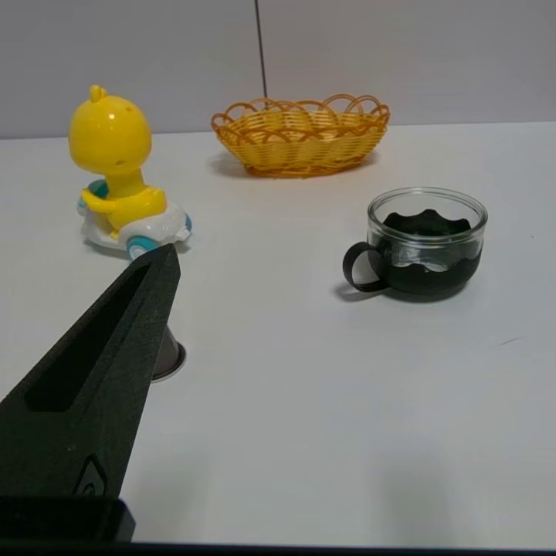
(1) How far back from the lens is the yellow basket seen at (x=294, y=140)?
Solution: Approx. 47.2 centimetres
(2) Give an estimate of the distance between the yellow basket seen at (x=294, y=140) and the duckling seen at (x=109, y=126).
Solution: Approx. 18.1 centimetres
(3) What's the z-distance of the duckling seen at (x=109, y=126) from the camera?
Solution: Approx. 33.6 centimetres
